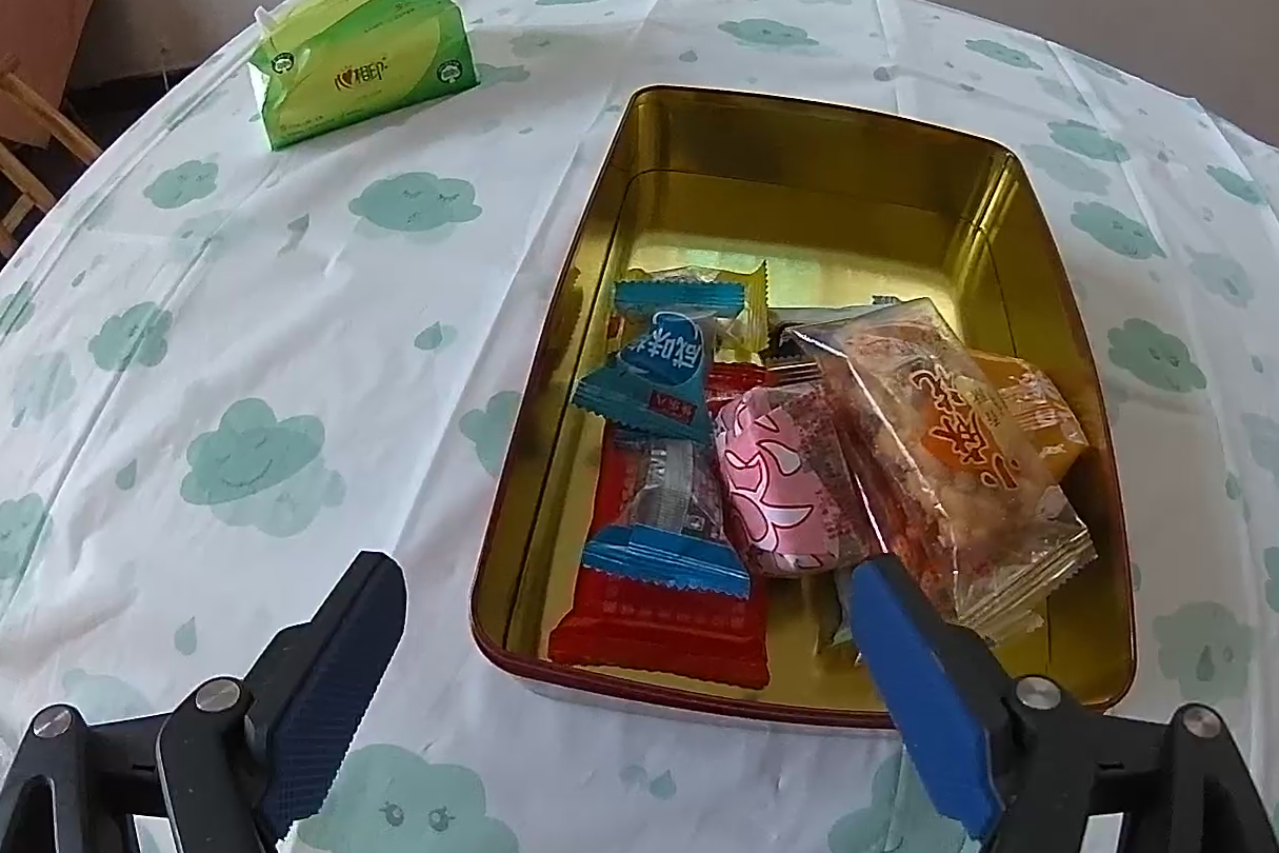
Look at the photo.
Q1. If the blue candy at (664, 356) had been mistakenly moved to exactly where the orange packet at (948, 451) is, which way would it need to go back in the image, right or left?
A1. Left

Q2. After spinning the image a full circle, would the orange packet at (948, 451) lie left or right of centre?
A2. Right

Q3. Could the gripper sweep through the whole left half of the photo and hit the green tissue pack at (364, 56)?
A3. Yes

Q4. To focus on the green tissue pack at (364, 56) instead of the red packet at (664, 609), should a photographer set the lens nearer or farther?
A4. Farther

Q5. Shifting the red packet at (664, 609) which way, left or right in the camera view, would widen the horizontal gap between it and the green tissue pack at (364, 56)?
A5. Right

